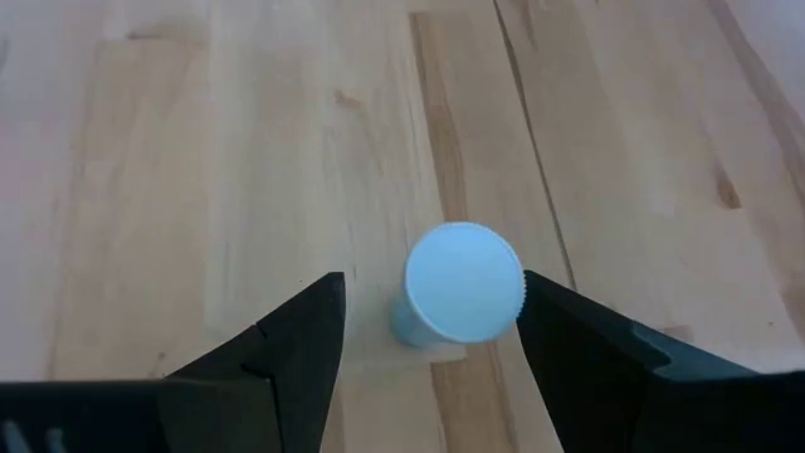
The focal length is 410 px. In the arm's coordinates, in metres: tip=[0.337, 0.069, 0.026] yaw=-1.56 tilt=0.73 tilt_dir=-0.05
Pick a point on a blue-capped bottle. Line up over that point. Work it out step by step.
Blue-capped bottle: at (459, 283)
Where the gripper would land: (439, 294)
Offset right in the image ≈ 0.001 m
Offset up in the image ≈ -0.003 m
Image right, in the arm's axes = (cos(yaw), sin(yaw)) = (cos(-1.56), sin(-1.56)) = (0.011, -1.000)
Image up, in the arm's axes = (-sin(yaw), cos(yaw)) = (1.000, 0.011)
Move = offset right * image right + offset up * image up = 0.001 * (0.011, -1.000) + (-0.003) * (1.000, 0.011) = (-0.003, -0.001) m
Target = tip + move = (0.337, 0.069) + (-0.003, -0.001) = (0.334, 0.068) m
Length of the move = sqrt((-0.003)^2 + (-0.001)^2) = 0.003 m
Lined up before the move (within 0.02 m)? 0.003 < 0.02, so yes
